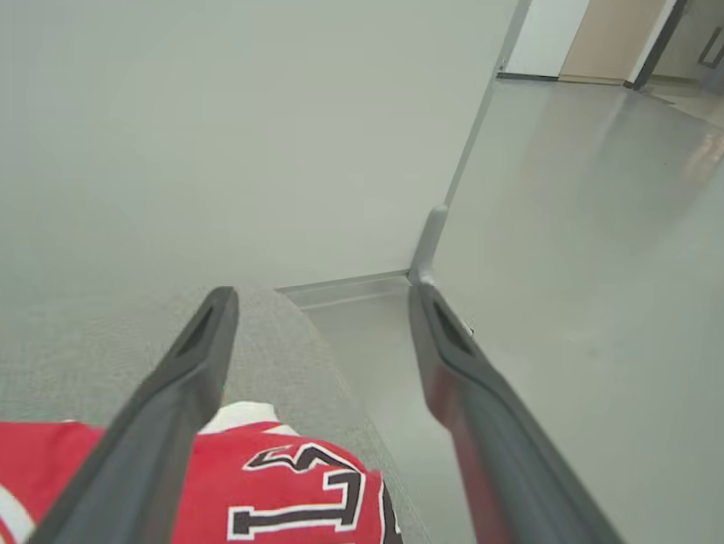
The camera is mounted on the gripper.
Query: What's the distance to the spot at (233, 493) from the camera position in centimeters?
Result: ~20.7 centimeters
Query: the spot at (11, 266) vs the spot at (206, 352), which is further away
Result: the spot at (11, 266)
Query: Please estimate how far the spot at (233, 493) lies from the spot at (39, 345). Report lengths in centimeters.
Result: ~18.9 centimeters
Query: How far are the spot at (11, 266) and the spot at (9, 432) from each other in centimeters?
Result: ~49.9 centimeters
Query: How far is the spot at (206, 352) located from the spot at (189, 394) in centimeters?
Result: ~1.0 centimeters
